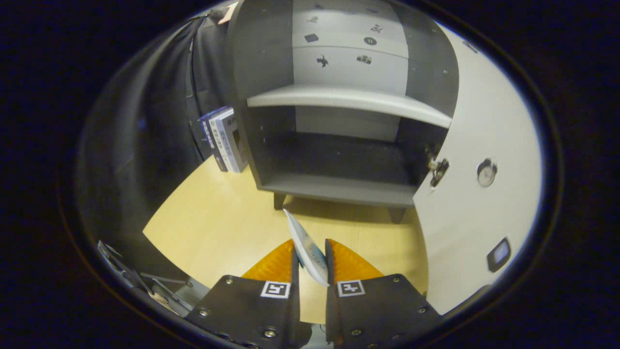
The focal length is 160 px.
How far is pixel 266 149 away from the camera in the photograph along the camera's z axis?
299 millimetres

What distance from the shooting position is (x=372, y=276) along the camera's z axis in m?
0.08

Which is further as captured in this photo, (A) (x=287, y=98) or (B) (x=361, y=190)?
(B) (x=361, y=190)

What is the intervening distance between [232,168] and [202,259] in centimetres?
36.6

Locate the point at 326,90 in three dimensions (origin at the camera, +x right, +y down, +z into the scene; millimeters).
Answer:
(23, -182, 238)

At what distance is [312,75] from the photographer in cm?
37.1

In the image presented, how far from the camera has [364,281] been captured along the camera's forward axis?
0.226 ft

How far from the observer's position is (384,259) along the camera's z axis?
0.29 metres

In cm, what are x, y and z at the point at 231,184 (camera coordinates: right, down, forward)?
(-26.9, 1.5, 47.1)

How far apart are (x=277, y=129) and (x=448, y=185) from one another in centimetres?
35.9

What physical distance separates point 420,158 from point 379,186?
0.12 m

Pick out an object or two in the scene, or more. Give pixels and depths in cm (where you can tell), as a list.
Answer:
- pale yellow wooden tabletop (218, 228): 34.5 cm
- thin flat white-and-blue packet (306, 247)

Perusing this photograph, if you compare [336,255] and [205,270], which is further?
[205,270]

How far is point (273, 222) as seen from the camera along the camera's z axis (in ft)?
1.22

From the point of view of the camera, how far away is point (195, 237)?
1.025ft

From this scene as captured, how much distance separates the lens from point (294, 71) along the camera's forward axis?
0.37 m

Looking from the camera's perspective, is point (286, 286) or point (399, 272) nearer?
point (286, 286)

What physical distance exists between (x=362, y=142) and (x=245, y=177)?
1.299 ft
